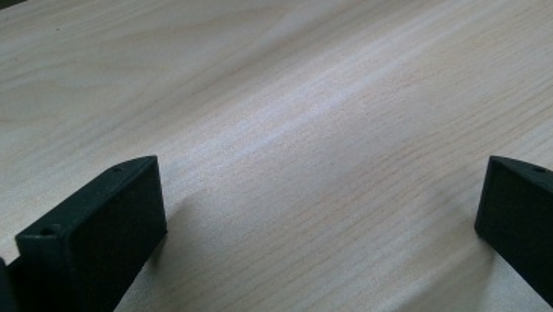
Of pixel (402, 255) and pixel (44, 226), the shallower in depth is pixel (44, 226).
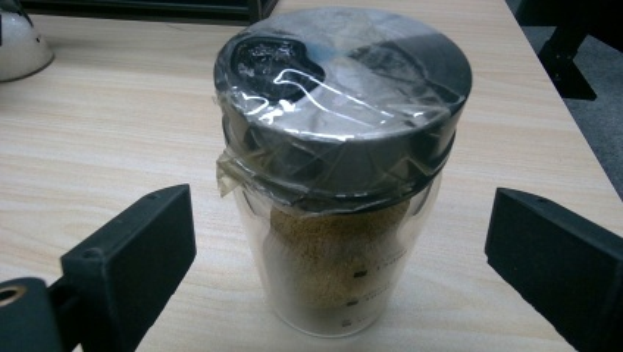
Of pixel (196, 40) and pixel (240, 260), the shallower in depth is pixel (240, 260).
